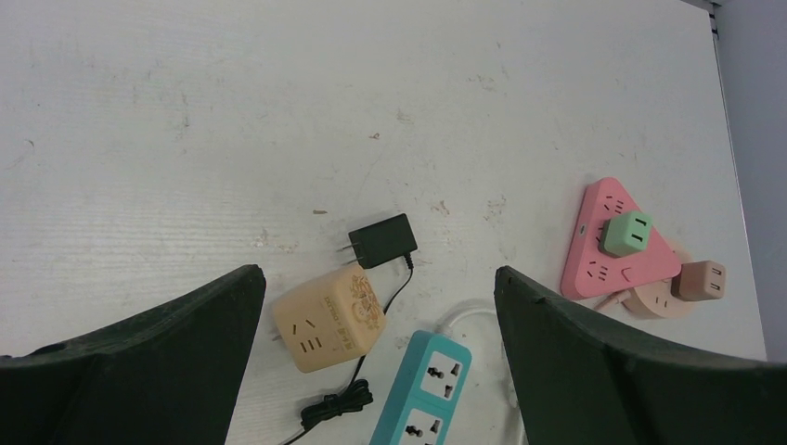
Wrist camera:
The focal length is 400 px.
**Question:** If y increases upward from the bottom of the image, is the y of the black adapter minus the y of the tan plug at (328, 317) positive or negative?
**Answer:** positive

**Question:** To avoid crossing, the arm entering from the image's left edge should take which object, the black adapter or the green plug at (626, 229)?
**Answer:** the black adapter

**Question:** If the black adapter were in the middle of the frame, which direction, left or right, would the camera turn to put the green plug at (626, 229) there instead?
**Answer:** right

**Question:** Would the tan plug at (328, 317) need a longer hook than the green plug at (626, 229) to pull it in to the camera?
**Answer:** no

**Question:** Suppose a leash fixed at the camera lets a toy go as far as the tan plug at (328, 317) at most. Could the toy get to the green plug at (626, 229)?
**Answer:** no

